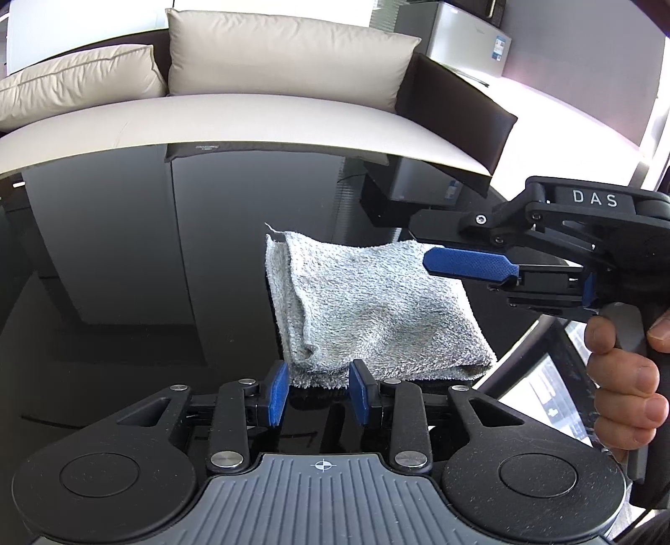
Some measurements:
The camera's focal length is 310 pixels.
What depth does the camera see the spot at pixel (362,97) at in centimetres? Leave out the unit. 102.8
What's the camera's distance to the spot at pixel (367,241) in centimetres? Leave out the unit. 30.2
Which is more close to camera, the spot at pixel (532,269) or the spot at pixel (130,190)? spot at pixel (532,269)
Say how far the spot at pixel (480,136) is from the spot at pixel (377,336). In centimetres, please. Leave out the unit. 90.3
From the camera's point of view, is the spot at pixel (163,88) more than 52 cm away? yes
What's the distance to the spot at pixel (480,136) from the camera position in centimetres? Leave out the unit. 79.4
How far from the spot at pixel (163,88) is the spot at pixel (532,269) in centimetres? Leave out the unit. 131.3
